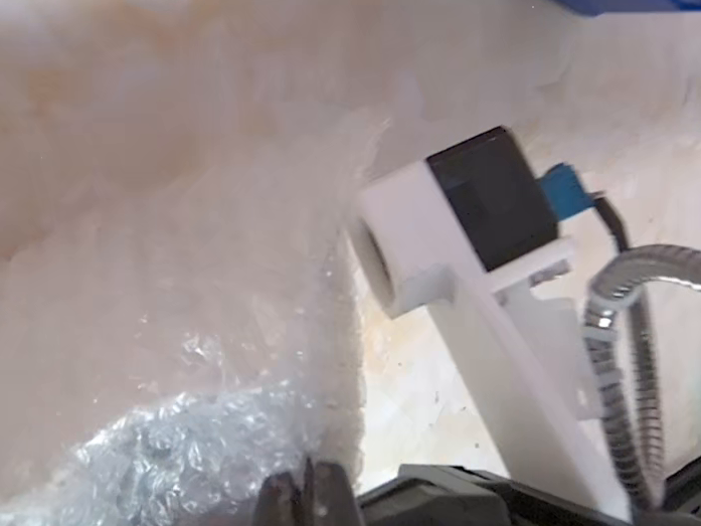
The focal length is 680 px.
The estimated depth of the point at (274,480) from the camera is 9.5 cm.
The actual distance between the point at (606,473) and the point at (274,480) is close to 9.0 cm.
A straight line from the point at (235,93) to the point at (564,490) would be 13.9 cm long.
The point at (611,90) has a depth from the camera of 35.2 cm.
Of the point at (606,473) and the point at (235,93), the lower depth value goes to the point at (606,473).
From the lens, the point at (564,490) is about 16.3 cm away.
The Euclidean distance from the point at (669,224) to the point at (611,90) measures 11.7 cm.
